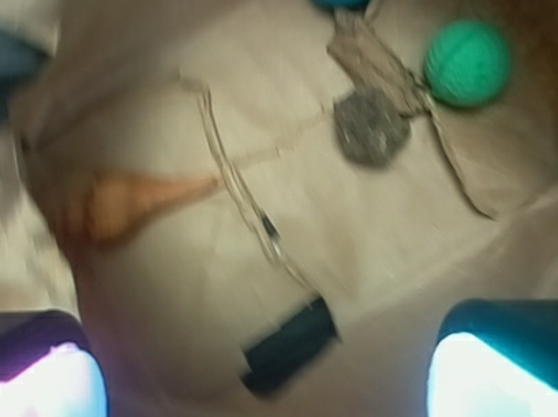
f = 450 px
Operator: I'd like to know the width of the green ball at [470, 62].
Robot: Approximately 38mm
Operator: What's the depth of the green ball at [470, 62] in this frame?
Robot: Approximately 198mm
